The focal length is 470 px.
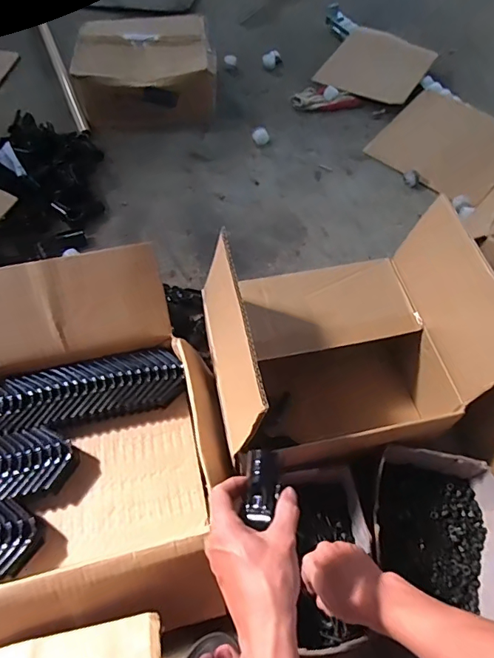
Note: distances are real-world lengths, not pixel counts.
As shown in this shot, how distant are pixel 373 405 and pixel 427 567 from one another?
23.8cm

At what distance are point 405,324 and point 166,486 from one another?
0.413m

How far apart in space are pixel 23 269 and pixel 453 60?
1.312 metres

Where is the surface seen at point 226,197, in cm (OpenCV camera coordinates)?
(-4.5, -29.3, 103.9)

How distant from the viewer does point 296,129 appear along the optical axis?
3.823 feet

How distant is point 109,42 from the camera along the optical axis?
111.3 cm

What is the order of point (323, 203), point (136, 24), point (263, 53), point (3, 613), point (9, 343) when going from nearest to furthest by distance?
point (3, 613), point (9, 343), point (323, 203), point (136, 24), point (263, 53)

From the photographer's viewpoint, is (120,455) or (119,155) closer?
(120,455)

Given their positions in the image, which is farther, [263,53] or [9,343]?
[263,53]

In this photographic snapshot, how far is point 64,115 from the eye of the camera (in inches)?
45.81

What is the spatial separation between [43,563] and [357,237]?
77.1 centimetres

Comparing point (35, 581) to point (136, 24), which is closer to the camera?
point (35, 581)

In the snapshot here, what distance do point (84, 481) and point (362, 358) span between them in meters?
0.458

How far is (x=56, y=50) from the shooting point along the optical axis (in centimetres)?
131.3

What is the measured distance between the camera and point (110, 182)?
1.036 meters

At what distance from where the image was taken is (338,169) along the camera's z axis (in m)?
1.082

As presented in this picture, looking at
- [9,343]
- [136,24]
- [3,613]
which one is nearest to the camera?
[3,613]

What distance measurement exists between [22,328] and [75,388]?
0.109 m

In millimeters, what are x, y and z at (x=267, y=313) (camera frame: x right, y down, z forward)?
(30, -22, 684)

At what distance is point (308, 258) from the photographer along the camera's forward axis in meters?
0.939

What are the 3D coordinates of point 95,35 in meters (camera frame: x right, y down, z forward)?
(-0.358, -0.696, 1.109)

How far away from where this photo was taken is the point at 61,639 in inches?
19.87

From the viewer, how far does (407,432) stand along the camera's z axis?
2.011 ft
